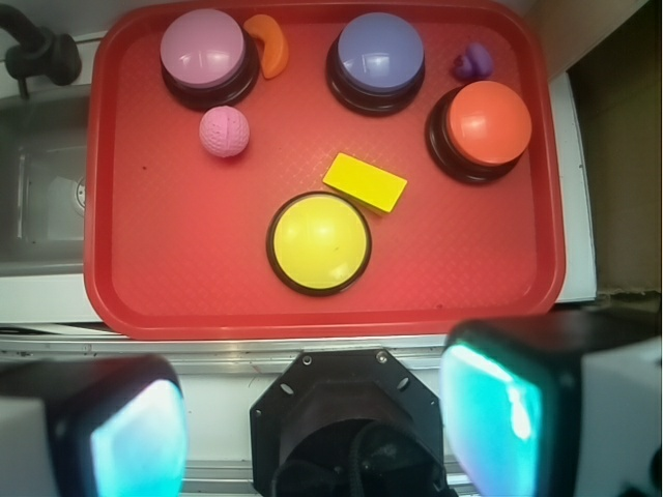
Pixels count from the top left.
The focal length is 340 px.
Can you measure the point at 26,79 to the point at 292,111, in mm?
=> They're about 268 mm apart.
how far is the pink ball at 225,130 from the point at 119,236 in real life
Measure in mm.
=> Estimated: 132 mm.
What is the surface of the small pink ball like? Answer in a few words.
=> Textured with small dimples
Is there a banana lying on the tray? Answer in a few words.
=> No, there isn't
Distance from the point at 253,133 to the point at 232,181, in mm?
=> ~47 mm
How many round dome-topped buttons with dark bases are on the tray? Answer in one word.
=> Four
